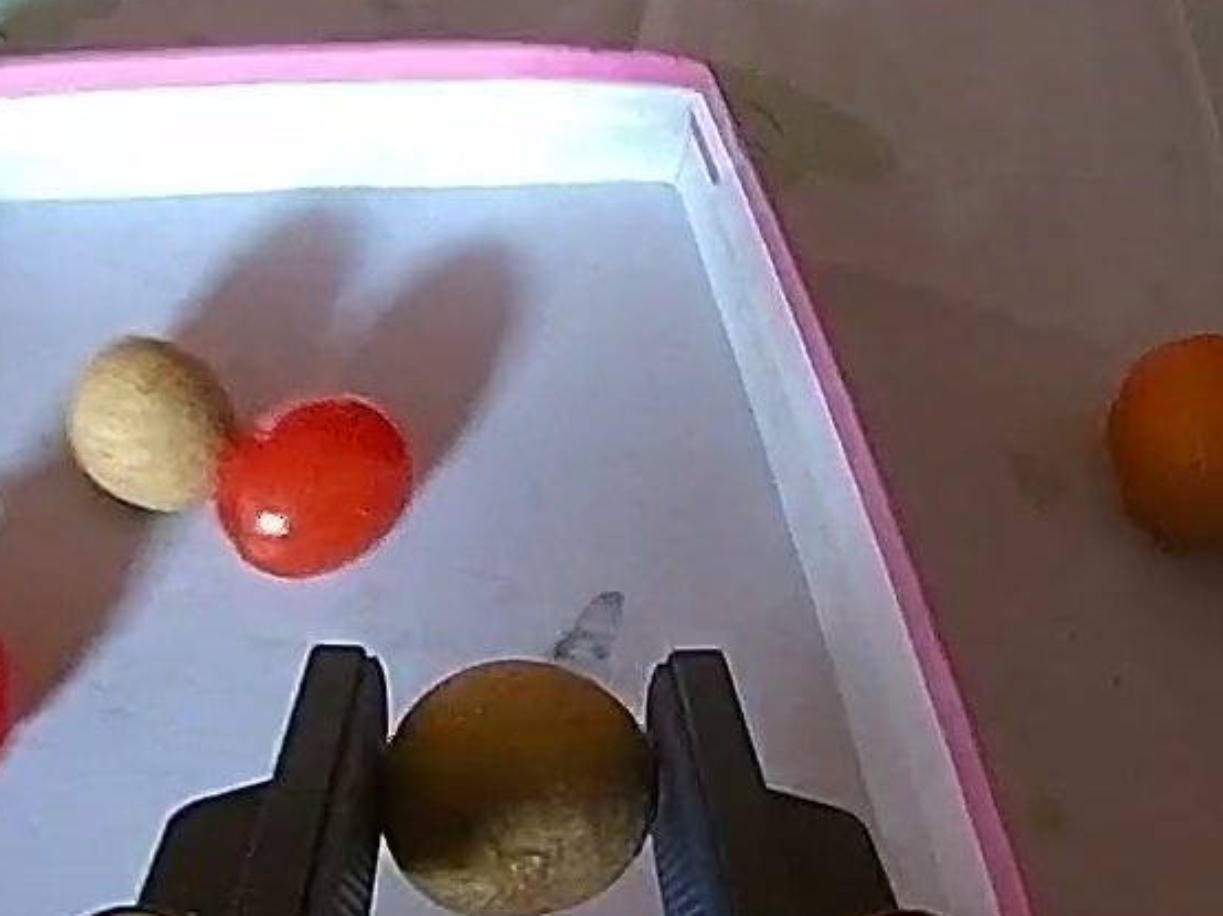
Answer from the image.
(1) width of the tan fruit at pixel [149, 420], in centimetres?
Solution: Around 2.6 centimetres, I'd say.
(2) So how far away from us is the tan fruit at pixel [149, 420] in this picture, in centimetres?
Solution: Looks like 20.0 centimetres.
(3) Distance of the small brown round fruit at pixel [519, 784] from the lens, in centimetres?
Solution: Depth: 11.0 centimetres.
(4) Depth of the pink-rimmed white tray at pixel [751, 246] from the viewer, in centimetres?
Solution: It's 24.0 centimetres away.
